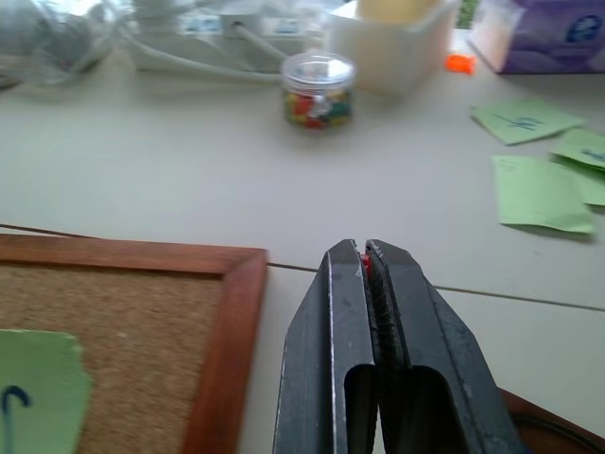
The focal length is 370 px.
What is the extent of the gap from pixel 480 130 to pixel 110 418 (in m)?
0.320

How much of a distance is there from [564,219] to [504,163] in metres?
0.062

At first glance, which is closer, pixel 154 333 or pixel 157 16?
pixel 154 333

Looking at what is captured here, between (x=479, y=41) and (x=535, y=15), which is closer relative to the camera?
(x=535, y=15)

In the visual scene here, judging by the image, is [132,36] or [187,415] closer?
[187,415]

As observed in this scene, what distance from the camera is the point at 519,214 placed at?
0.776 ft

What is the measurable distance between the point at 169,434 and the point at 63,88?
0.331 meters

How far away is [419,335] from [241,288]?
0.124 meters

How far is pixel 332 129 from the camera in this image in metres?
0.299

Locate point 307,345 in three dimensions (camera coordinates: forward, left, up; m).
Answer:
(0.064, -0.002, -0.020)

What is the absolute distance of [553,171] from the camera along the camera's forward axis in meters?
0.270

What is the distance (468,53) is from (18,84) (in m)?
0.460

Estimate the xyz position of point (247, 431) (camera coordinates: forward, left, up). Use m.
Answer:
(0.139, 0.019, -0.077)

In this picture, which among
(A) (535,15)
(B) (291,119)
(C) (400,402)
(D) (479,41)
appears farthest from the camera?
(D) (479,41)

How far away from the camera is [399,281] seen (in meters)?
0.073

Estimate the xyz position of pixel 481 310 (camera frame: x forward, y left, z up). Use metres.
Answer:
(0.187, -0.093, -0.042)

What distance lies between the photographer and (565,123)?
1.040ft

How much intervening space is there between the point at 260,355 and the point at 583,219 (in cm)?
22.1

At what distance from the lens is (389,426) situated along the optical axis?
0.064m

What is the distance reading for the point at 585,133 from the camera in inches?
11.98

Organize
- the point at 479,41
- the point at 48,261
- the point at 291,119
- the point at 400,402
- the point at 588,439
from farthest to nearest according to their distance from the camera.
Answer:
1. the point at 479,41
2. the point at 291,119
3. the point at 48,261
4. the point at 588,439
5. the point at 400,402

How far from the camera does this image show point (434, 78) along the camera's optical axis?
14.53 inches

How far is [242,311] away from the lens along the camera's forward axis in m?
0.169
